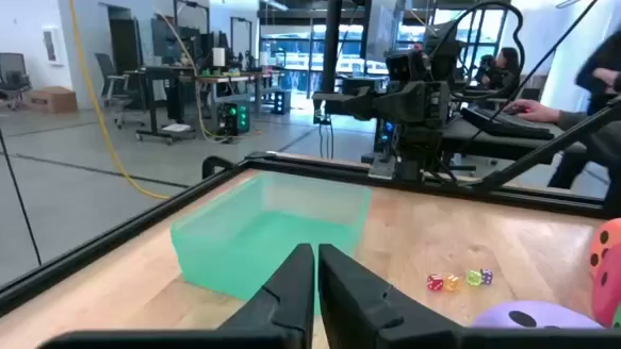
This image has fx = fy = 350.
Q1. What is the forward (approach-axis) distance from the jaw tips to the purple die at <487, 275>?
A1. About 26.7cm, forward only.

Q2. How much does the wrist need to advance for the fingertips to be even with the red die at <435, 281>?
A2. 25.2cm forward.

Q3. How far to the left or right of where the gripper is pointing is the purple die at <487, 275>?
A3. About 24.1cm to the right.

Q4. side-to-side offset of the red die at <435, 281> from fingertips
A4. 16.9cm to the right or so.

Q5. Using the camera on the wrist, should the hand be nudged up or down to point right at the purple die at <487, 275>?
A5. It has to go down to point at the purple die at <487, 275>.

